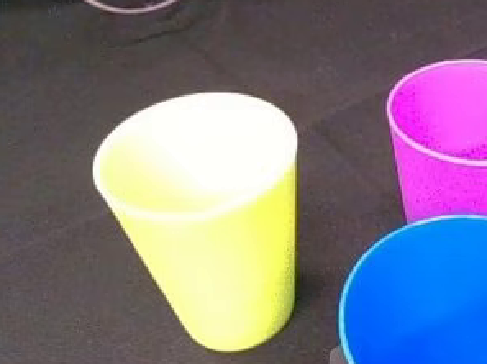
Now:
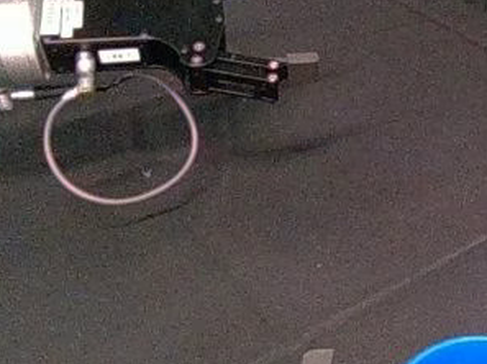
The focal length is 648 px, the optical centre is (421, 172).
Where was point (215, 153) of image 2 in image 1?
out of view
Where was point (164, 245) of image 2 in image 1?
[171, 57]
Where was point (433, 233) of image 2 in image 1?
[424, 48]
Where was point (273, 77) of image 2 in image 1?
out of view
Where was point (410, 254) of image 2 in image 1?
[403, 62]
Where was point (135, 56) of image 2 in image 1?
out of view
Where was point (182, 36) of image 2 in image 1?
out of view
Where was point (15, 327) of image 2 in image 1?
[36, 115]
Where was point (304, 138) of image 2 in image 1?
out of view
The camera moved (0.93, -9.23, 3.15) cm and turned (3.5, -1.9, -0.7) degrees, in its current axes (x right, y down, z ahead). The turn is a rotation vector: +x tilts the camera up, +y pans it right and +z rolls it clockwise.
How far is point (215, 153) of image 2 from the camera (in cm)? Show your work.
Same point in image 1: out of view, so can't triangulate
Depth ~ 45.7 cm
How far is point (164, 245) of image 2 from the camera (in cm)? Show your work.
Same point in image 1: (171, 57)
Lens distortion: small
With the camera's turn undone = (171, 57) rotated by (-3.5, 1.9, 0.7) degrees = (199, 96)
Parallax in y = 96 - 245 = -149 px
Pixels from centre = 96 - 172 = -76 px
Depth = (focal length * move down - pixels from centre * move ahead) / parallax = (648 * (-9.23) - (-76) * 3.15) / (-149) = (-5981.04 - (-239.4)) / (-149) = -5741.64 / (-149) = 38.5 cm
